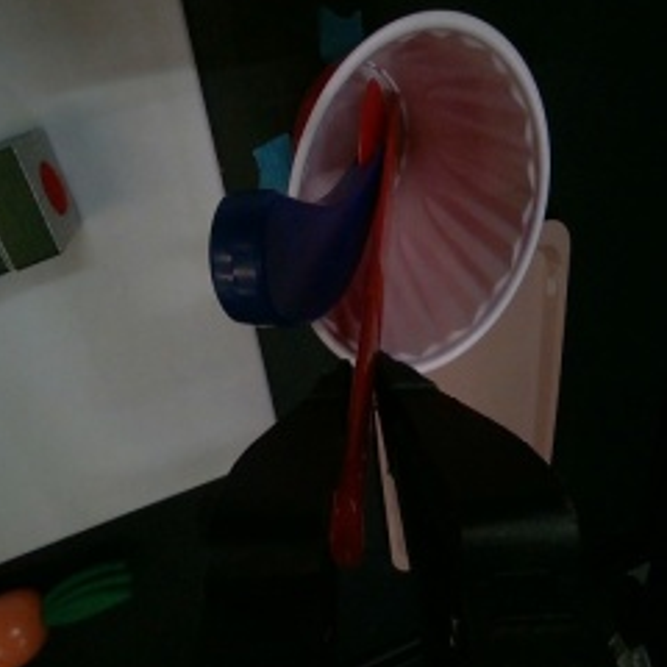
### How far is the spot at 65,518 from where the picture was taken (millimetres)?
301mm.

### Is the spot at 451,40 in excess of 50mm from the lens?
Yes.

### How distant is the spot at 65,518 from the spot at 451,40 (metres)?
0.324m.

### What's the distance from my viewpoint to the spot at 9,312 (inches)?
9.8in.

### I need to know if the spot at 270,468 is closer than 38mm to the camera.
No.

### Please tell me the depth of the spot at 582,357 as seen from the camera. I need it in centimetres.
36.5cm.

